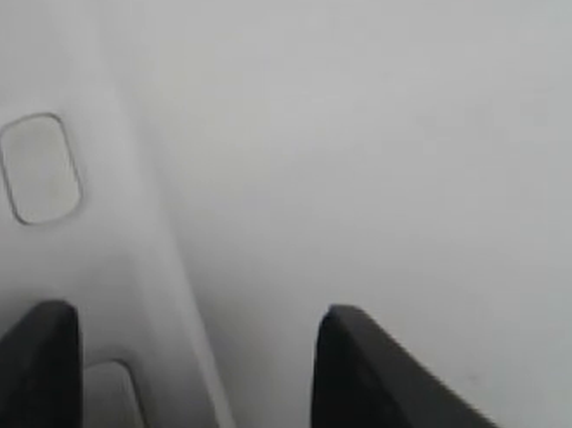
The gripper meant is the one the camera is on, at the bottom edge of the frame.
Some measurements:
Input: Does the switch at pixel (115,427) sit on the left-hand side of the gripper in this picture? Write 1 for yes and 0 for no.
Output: 1
